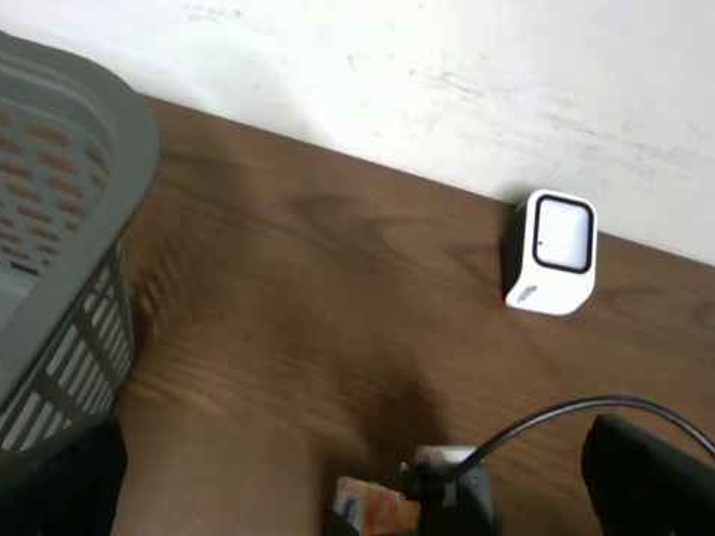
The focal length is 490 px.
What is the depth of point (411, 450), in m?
0.466
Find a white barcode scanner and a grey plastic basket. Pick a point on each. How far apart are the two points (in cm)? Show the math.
White barcode scanner: pixel (550, 240), depth ≈ 53.4 cm
Grey plastic basket: pixel (14, 142), depth ≈ 31.3 cm
Gap across the image ≈ 44.4 cm
Depth gap = 53.4 - 31.3 = 22.1 cm
Total distance = √(gap across the image² + depth gap²) = √(44.4² + 22.1²) = 49.6 cm
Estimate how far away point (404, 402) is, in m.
0.487
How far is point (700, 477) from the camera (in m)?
0.068
